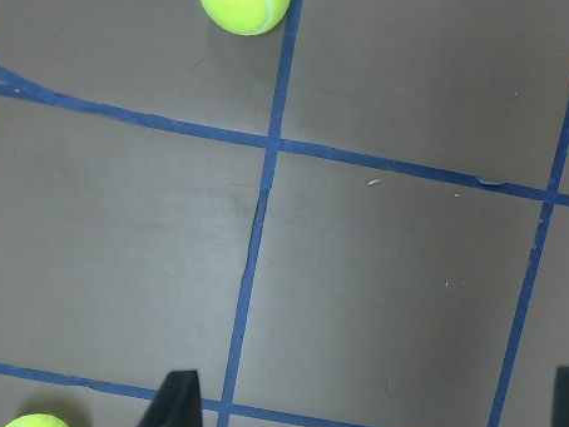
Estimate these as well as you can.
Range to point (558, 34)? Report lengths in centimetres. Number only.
46.8
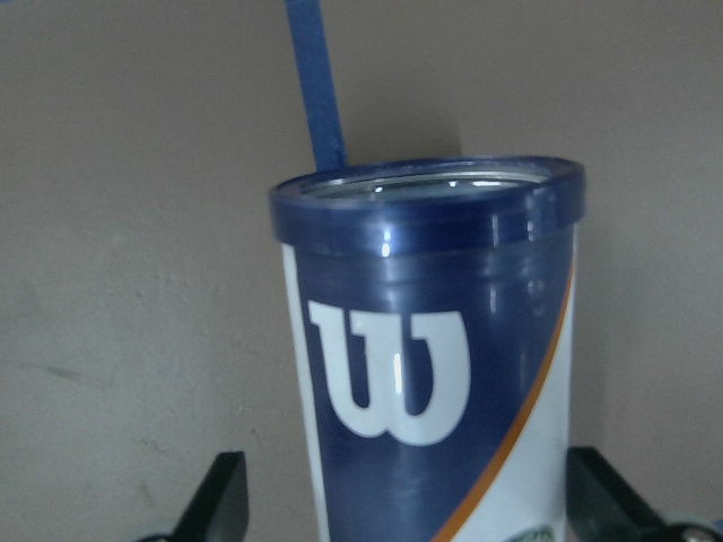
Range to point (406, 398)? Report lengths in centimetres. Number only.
11.3
